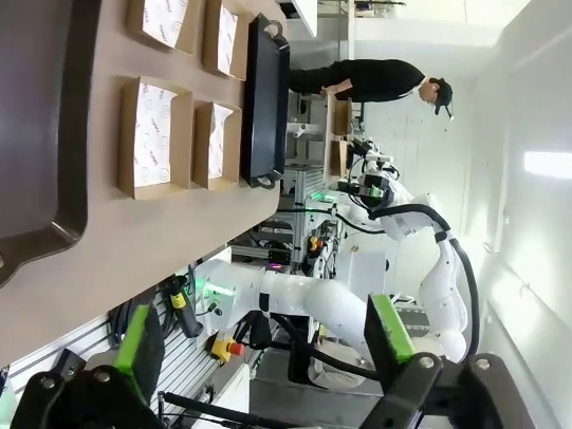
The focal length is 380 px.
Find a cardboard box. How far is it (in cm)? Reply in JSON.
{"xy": [206, 160], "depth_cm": 60.1}
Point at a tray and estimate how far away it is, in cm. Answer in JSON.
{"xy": [272, 90], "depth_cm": 97.3}
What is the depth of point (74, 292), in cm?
36.0
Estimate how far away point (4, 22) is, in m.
0.25
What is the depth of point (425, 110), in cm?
471.7
